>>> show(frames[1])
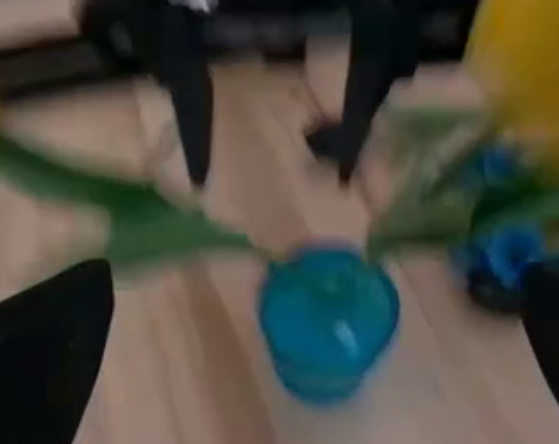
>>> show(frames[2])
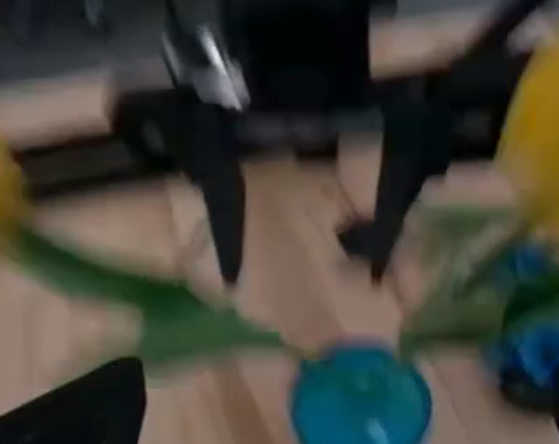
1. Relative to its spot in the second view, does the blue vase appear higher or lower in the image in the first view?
higher
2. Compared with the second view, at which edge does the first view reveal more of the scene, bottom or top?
bottom
